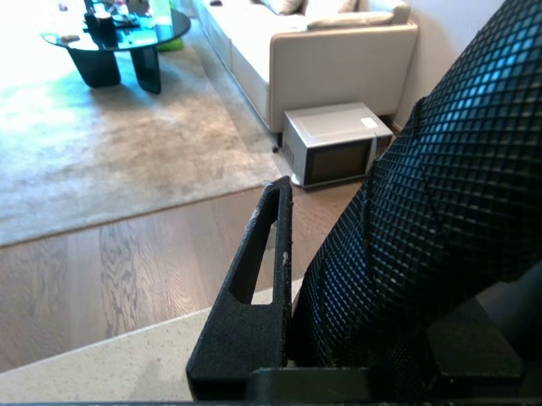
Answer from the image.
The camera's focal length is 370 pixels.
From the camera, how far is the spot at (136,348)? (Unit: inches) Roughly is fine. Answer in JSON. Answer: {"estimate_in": 18}
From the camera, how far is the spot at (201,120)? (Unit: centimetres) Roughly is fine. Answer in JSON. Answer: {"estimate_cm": 244}
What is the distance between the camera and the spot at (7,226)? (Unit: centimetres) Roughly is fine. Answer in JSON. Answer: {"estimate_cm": 182}
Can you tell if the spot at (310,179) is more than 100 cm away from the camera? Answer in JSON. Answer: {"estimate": true}
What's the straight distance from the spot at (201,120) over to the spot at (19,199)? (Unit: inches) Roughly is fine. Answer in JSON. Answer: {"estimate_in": 43}
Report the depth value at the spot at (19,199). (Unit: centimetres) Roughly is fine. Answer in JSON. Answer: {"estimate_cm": 195}
